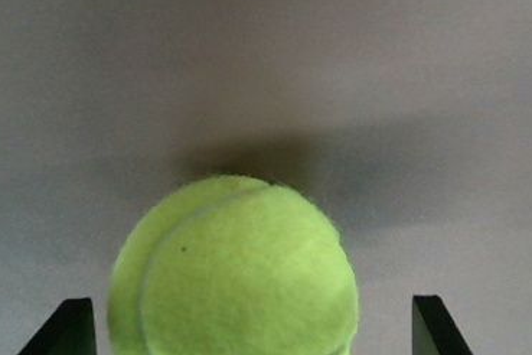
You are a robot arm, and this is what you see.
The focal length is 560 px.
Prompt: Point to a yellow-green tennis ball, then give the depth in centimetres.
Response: 234,326, 12.3 centimeters

